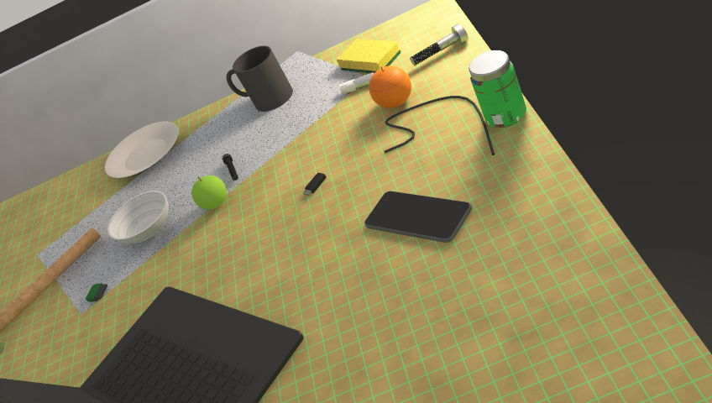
The bowl at (139,217) is how far from the camera?
~148 centimeters

What's the length of the vector from the phone at (418,216) to the battery at (355,84)?
~42 centimeters

Which object, point (626,66) or the battery at (355,84), has more distance to the camera?
point (626,66)

